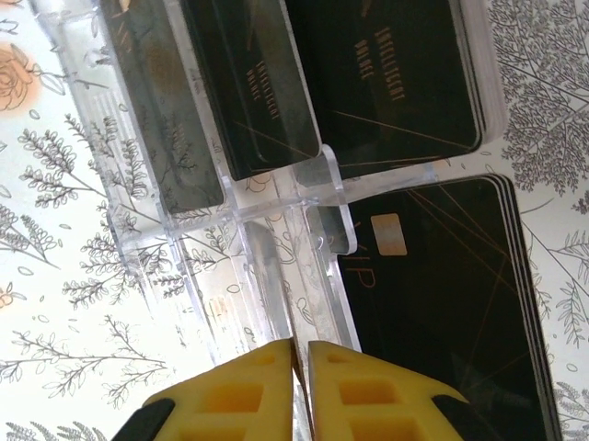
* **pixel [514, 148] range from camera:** 19.1cm
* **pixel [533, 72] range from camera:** 18.8cm
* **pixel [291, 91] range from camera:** 8.9cm
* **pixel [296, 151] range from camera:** 9.5cm
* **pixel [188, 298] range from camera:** 17.4cm
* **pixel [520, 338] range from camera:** 7.7cm
